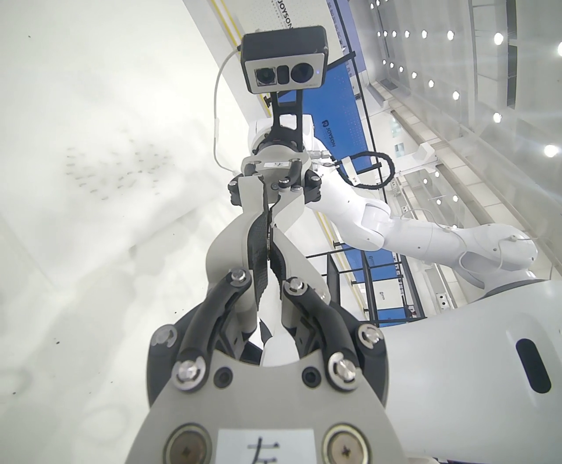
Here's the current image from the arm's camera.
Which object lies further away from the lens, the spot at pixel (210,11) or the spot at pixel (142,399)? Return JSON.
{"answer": "spot at pixel (210,11)"}

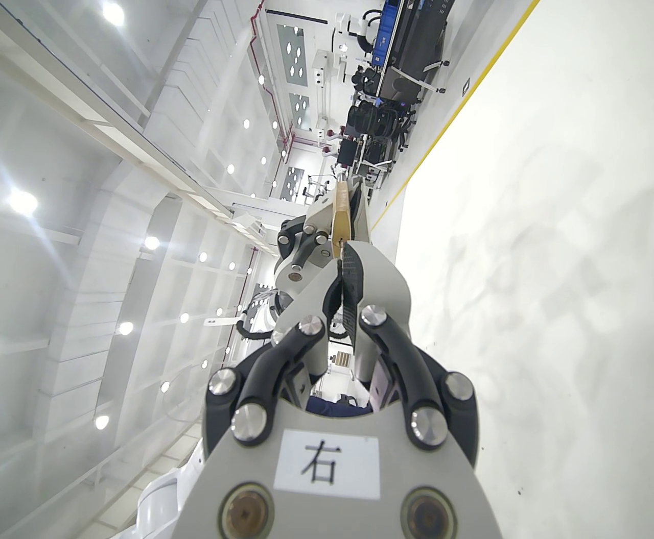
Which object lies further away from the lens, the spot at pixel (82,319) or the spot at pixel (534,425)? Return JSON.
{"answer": "spot at pixel (82,319)"}

